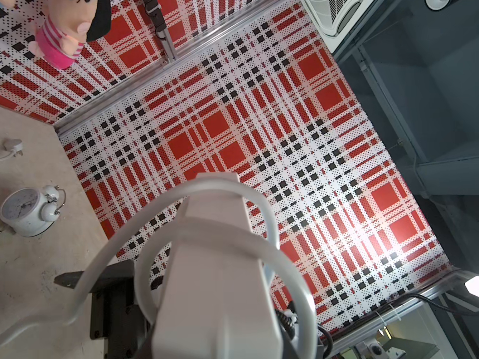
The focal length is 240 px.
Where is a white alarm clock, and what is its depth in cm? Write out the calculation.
Pixel: (27, 210)
Edges: (15, 191), (53, 222)
Apparent size = √((53 − 15)² + (222 − 191)²) = 49 px
Real size ≈ 9.4 cm
Distance = focal length × real size ÷ apparent size = 240 × 9.4 ÷ 49 = 46.0 cm
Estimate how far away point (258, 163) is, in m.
0.824
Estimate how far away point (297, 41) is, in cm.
83.3
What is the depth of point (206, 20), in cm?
76.5
